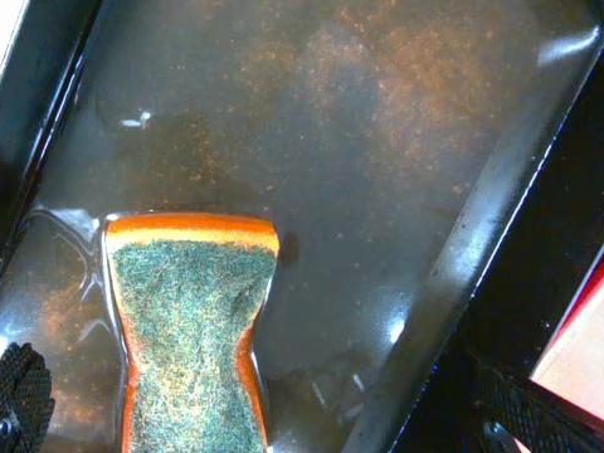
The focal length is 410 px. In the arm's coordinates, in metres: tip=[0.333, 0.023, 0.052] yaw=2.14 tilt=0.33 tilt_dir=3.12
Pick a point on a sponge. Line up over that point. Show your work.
Sponge: pixel (191, 259)
Going straight down, the gripper lands at: (226, 314)
Error right in the image ≈ -0.011 m
Error up in the image ≈ 0.019 m
Image right, in the arm's axes = (cos(yaw), sin(yaw)) = (cos(2.14), sin(2.14)) = (-0.539, 0.842)
Image up, in the arm's axes = (-sin(yaw), cos(yaw)) = (-0.842, -0.539)
Move = error right × image right + error up × image up = -0.011 × (-0.539, 0.842) + 0.019 × (-0.842, -0.539) = (-0.010, -0.020) m
Target = tip + move = (0.333, 0.023) + (-0.010, -0.020) = (0.323, 0.003) m
Distance to move = √((-0.010)² + (-0.020)²) = 0.022 m
Lined up already (within 0.02 m)? 0.022 ≥ 0.02, so no
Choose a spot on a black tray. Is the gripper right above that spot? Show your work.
Black tray: pixel (351, 118)
Going straight down, the gripper lands at: (226, 314)
Error right in the image ≈ 0.049 m
Error up in the image ≈ 0.064 m
Image right, in the arm's axes = (cos(yaw), sin(yaw)) = (cos(2.14), sin(2.14)) = (-0.539, 0.842)
Image up, in the arm's axes = (-sin(yaw), cos(yaw)) = (-0.842, -0.539)
Move = error right × image right + error up × image up = 0.049 × (-0.539, 0.842) + 0.064 × (-0.842, -0.539) = (-0.080, 0.007) m
Target = tip + move = (0.333, 0.023) + (-0.080, 0.007) = (0.253, 0.030) m
Distance to move = √((-0.080)² + 0.007²) = 0.080 m
Lined up (within 0.02 m)? 0.080 ≥ 0.02, so no
